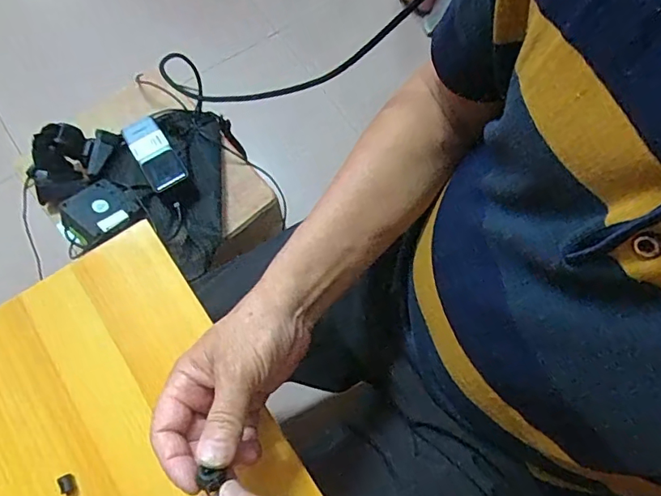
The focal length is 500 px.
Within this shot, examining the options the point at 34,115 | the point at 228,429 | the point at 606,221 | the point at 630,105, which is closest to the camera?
the point at 630,105

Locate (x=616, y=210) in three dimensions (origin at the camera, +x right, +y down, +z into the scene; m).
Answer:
(0.132, -0.017, 0.231)

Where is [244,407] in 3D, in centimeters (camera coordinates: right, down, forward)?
(-5.4, 10.0, 31.7)

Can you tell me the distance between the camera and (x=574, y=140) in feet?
0.80

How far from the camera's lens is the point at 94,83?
1688mm

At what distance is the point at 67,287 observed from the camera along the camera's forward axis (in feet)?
1.43

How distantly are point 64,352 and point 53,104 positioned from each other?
1.54m

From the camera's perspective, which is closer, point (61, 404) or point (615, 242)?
point (615, 242)

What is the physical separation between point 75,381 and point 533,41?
0.42m

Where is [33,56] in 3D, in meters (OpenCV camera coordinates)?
(-0.884, -0.570, 1.491)

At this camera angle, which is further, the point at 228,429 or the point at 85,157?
the point at 85,157

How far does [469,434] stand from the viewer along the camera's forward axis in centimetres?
45.5

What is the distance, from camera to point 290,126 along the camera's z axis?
1.04 meters

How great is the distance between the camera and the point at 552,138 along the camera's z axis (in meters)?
0.26

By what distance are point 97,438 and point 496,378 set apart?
319 mm

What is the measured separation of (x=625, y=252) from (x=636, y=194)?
0.03m

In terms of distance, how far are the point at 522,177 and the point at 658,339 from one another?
0.375 ft

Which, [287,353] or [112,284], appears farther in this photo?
[112,284]

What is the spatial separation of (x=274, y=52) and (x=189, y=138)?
1.982 ft

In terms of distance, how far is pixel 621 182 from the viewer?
0.737 ft

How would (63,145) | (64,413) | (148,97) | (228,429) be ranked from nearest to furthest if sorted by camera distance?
(228,429) < (64,413) < (63,145) < (148,97)

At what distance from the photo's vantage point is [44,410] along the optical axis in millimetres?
411

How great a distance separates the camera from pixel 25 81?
1550 mm
